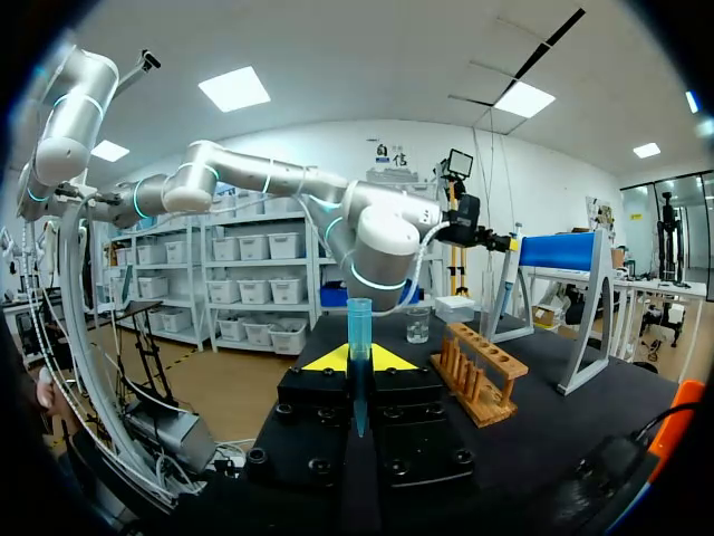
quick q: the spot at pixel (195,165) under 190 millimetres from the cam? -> nope
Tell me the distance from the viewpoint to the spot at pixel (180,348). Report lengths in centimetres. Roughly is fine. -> The depth is 193 centimetres.
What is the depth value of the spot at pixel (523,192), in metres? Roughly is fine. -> 2.60 metres, roughly.
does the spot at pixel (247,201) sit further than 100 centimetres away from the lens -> yep
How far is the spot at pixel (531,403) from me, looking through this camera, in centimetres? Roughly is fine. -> I'd say 25 centimetres.
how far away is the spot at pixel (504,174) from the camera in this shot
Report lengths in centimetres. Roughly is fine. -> 259 centimetres from the camera.
